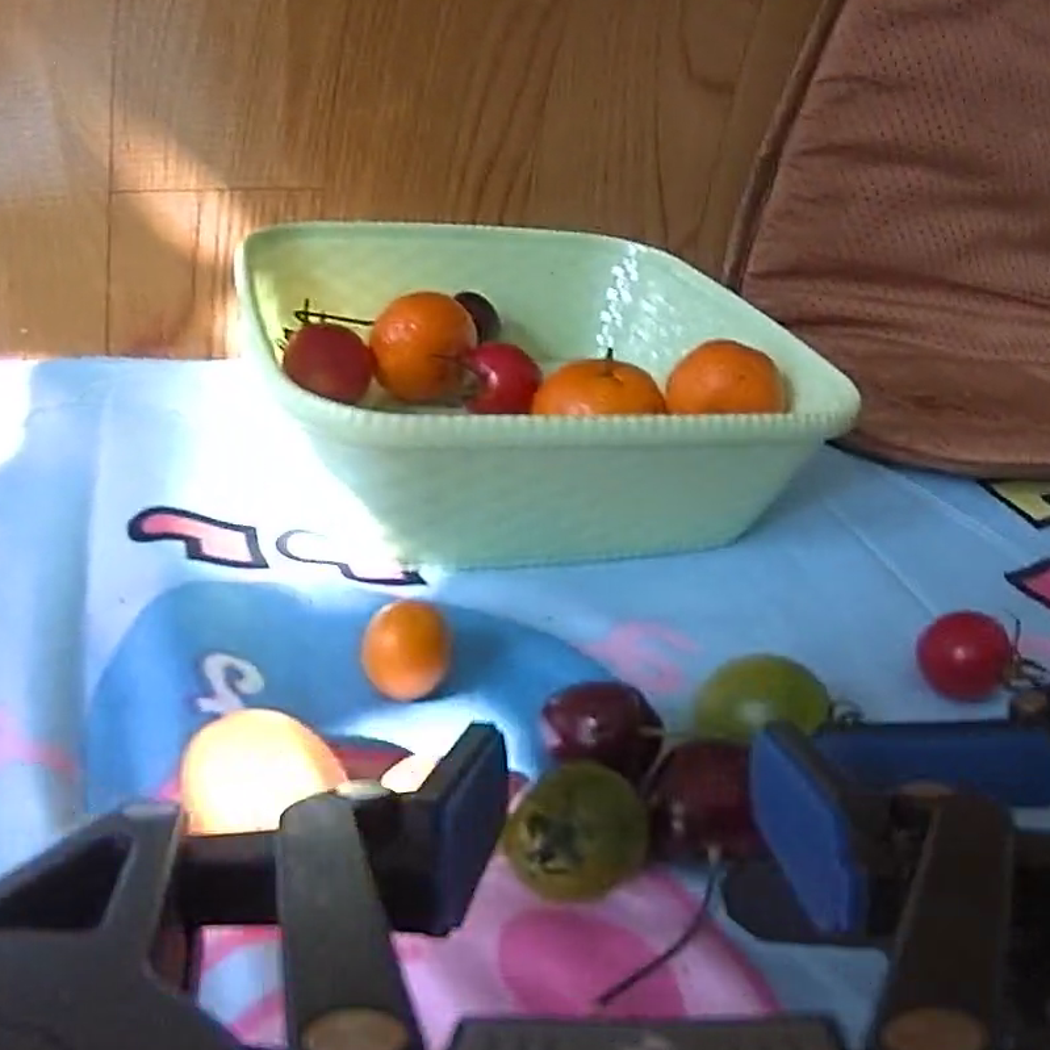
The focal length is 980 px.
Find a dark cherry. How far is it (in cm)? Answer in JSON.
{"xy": [701, 786], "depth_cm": 18.9}
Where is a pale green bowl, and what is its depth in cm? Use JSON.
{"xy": [543, 484], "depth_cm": 24.5}
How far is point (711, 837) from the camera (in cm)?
18.6
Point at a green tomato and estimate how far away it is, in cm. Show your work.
Position in the image: (580, 832)
Opposite edges: (530, 790), (628, 880)
Apparent size = √((628 − 530)² + (880 − 790)²) = 133 px
Real size ≈ 2.5 cm
Depth = focal length × real size / apparent size = 980 × 2.5 / 133 = 18.4 cm
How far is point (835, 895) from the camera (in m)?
0.11
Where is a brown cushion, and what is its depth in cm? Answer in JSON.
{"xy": [990, 208], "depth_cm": 49.4}
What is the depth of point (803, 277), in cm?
47.4
